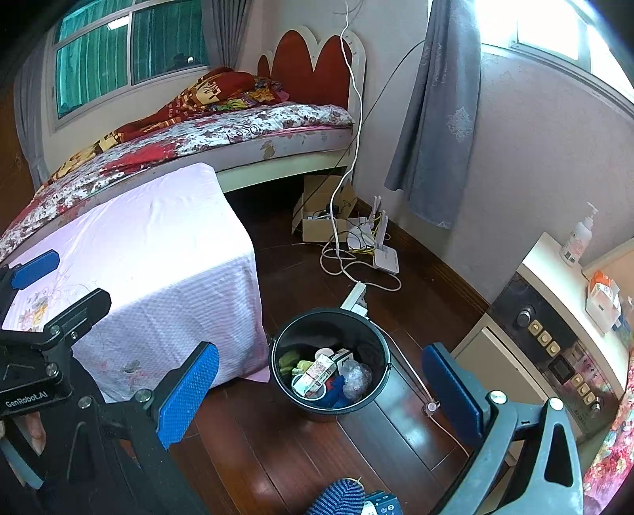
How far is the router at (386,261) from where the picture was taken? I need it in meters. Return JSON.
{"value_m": 0.983}
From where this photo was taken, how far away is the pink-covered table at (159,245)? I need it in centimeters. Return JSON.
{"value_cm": 38.8}
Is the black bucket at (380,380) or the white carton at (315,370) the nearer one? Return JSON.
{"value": "black bucket"}
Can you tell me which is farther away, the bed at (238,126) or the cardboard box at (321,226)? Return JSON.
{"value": "cardboard box"}
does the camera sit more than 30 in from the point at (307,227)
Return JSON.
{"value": true}
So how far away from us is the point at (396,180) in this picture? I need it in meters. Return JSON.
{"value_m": 0.793}
